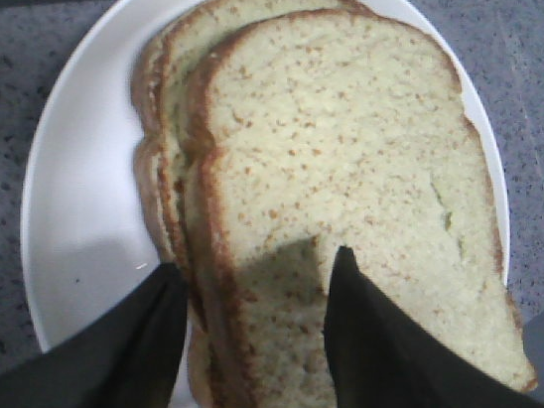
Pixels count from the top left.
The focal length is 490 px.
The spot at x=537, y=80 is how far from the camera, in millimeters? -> 262 mm
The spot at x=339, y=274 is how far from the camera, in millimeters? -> 121 mm
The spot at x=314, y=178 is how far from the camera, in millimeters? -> 141 mm
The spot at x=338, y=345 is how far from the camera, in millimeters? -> 114 mm
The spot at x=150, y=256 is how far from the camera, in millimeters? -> 150 mm
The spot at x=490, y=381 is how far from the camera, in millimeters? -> 75 mm
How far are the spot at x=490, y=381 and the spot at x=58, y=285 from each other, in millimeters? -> 107 mm
